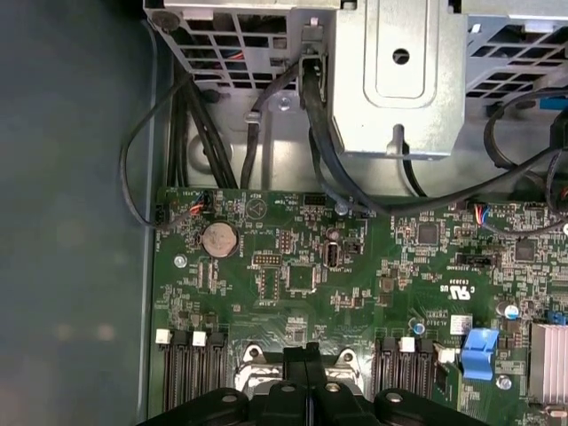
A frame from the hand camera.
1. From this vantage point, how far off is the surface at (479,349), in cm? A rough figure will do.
20 centimeters
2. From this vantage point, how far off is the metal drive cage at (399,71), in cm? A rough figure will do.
13 centimeters
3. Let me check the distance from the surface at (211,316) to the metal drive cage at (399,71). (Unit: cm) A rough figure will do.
16 centimeters
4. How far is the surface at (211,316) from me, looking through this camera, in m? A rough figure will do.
0.21 meters
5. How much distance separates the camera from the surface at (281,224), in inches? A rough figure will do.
8 inches
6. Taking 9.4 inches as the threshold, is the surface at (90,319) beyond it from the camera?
no
